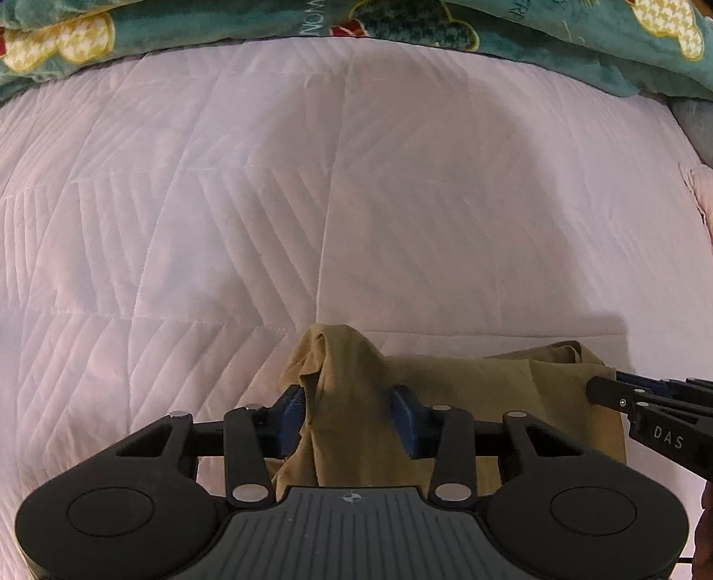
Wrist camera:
ok so the surface at 271,84 and the surface at 259,302, which one is further away from the camera in this shot surface at 271,84
ok so the surface at 95,384 and the surface at 324,80, which one is further away from the camera in this shot surface at 324,80
ok so the surface at 290,26 and the surface at 203,193, which one is further away from the camera in this shot surface at 290,26
How far is the surface at 271,84 from the surface at 95,384, in centimeters? Leave out the unit. 30.5
What depth would a depth sensor at the camera report for the surface at 487,131, in centimeters? Leave out the unit. 30.5
Determine the distance from the surface at 259,302 to the surface at 487,131. (Unit: centimeters) Leave out the unit. 27.0
